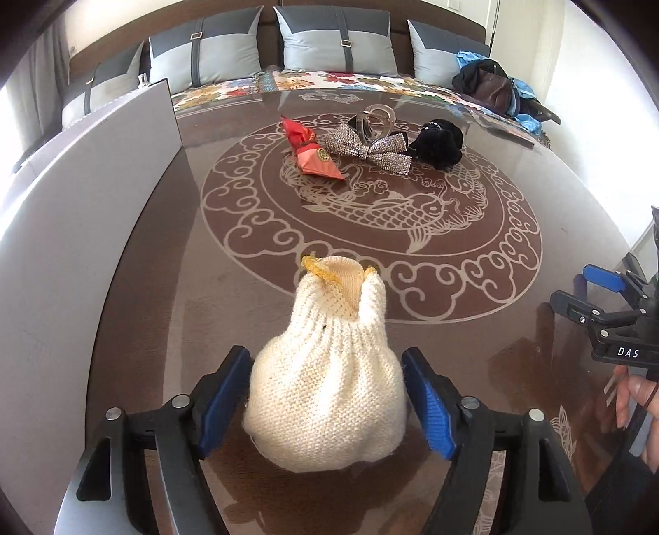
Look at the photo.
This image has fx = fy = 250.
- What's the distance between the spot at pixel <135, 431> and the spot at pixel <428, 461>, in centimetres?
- About 12.7 centimetres
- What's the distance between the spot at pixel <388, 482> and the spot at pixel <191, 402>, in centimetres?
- About 9.5 centimetres
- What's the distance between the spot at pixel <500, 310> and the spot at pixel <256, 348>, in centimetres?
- About 15.8 centimetres
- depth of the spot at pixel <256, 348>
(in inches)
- About 5.0 inches
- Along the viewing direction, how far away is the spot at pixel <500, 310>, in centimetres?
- About 14.3 centimetres
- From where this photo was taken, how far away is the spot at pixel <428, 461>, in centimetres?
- About 9.5 centimetres
